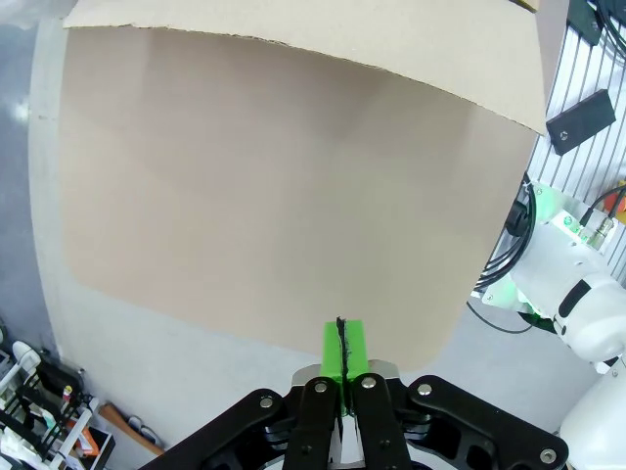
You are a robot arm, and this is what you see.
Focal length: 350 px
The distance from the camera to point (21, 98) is 1.141 m.
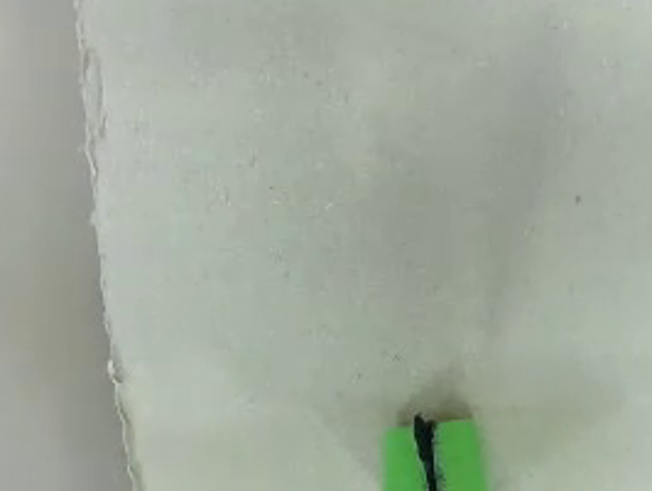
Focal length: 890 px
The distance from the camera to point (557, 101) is 0.128 m.
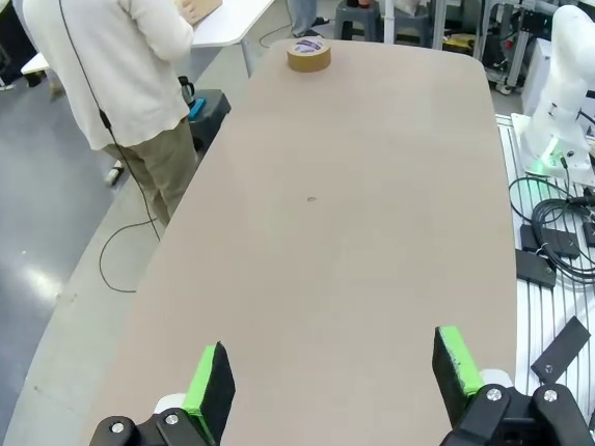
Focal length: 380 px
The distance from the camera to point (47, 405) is 1.223 m.
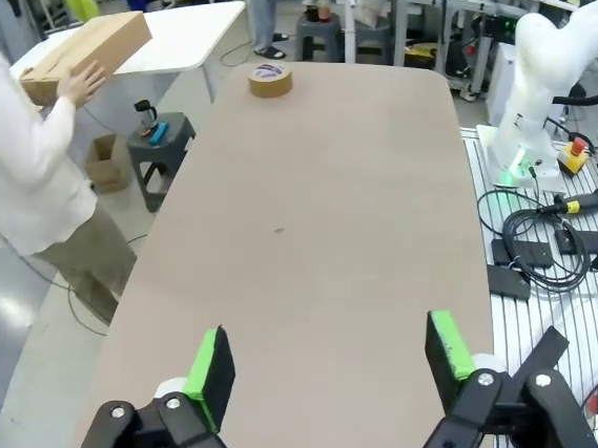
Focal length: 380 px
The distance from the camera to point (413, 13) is 2.346 m.
